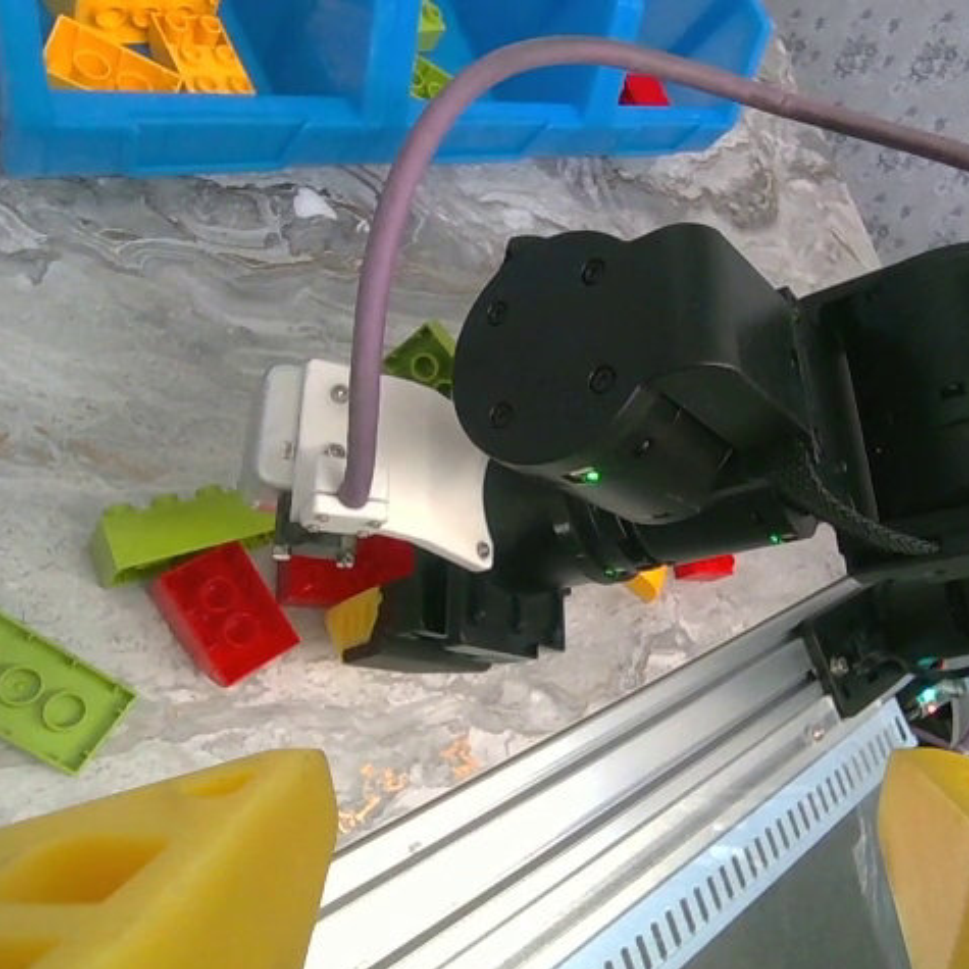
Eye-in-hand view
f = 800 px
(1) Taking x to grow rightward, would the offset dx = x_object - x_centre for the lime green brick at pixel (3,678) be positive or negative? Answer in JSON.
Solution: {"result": "negative"}
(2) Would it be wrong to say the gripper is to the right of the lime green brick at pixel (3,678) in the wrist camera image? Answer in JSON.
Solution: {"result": "no"}
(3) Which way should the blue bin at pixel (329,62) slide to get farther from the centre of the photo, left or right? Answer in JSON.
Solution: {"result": "left"}
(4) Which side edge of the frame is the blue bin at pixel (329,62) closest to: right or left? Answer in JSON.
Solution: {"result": "left"}
